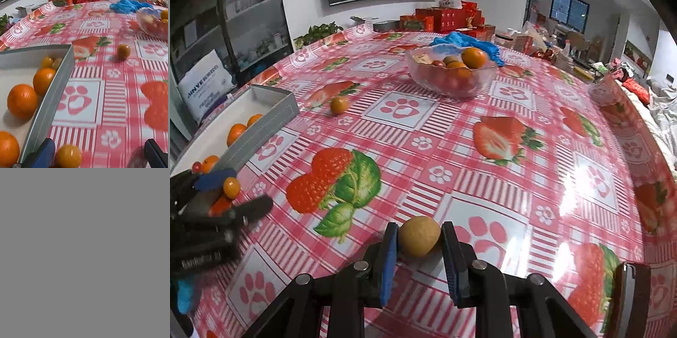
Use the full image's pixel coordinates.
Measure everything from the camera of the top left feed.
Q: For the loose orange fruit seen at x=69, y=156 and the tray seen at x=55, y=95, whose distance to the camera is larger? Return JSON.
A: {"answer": "tray"}
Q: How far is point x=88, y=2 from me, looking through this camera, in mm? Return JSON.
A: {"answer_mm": 2134}
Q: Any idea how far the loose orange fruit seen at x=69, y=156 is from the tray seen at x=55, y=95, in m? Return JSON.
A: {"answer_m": 0.069}
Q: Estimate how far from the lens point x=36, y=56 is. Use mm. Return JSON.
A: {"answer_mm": 210}
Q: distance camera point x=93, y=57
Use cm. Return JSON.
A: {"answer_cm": 21.6}
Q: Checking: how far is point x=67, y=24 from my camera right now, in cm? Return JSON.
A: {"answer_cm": 35.3}
